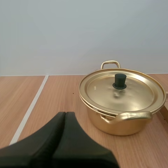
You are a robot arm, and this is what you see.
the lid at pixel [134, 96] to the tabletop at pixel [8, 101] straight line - 32.1 cm
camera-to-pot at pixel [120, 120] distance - 19.6 cm
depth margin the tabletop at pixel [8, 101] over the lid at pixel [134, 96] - 11.4 cm
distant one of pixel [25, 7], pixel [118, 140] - pixel [25, 7]
